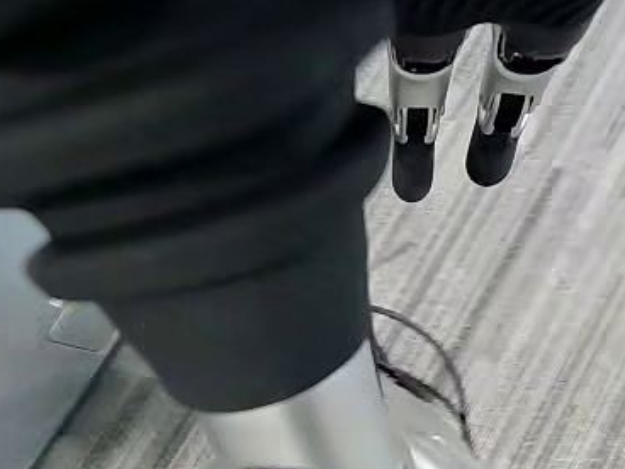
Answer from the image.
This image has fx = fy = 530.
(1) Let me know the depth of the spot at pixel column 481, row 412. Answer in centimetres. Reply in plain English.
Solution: Seen from the camera, the spot at pixel column 481, row 412 lies at a depth of 56.4 centimetres.
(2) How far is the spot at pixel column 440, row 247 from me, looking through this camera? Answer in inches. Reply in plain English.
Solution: The distance from the camera to the spot at pixel column 440, row 247 is 25.0 inches.
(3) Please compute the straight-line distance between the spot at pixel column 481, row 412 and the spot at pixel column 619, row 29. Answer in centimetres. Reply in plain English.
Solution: Going straight from the spot at pixel column 481, row 412 to the spot at pixel column 619, row 29 covers 50.3 centimetres.
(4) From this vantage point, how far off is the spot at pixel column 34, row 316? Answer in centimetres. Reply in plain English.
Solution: The spot at pixel column 34, row 316 appears at a camera distance of 47.9 centimetres.
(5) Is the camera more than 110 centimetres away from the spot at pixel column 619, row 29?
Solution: no
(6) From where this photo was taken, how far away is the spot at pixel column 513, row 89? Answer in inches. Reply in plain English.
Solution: Along the camera's viewing axis, the spot at pixel column 513, row 89 is 5.8 inches out.
